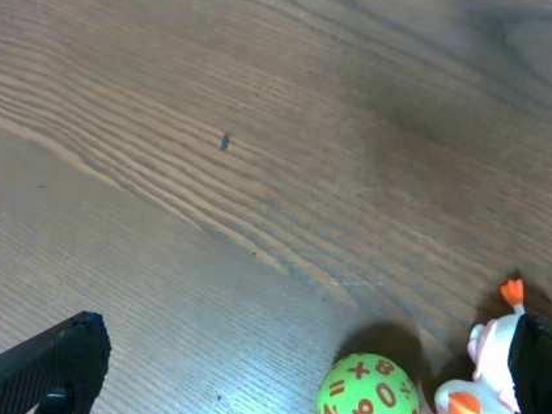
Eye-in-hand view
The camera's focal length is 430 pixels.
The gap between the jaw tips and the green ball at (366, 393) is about 183 mm.
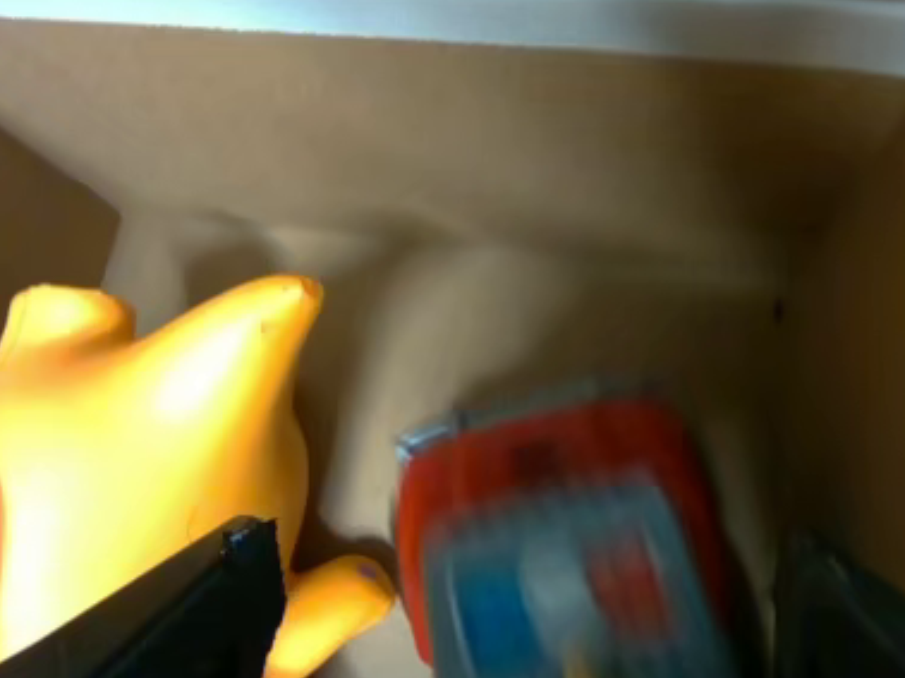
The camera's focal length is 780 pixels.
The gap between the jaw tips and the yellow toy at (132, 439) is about 77 mm.
